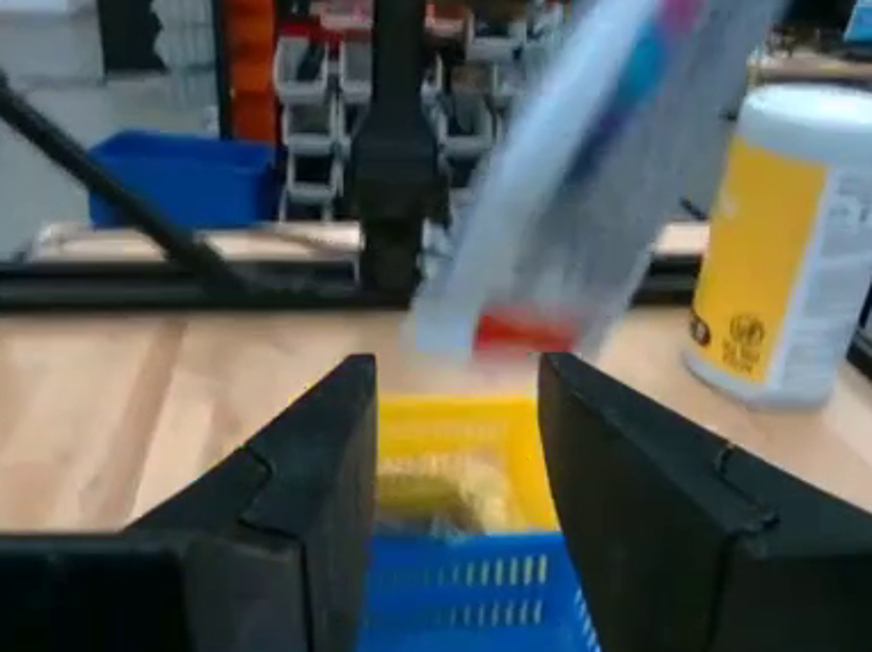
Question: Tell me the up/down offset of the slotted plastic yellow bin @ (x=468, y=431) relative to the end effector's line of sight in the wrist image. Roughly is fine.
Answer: About 200 millimetres down.

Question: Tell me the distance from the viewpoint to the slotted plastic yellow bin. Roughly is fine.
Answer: Its depth is about 446 millimetres.

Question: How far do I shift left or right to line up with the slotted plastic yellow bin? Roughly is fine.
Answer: Best guess: 40 millimetres to the right.

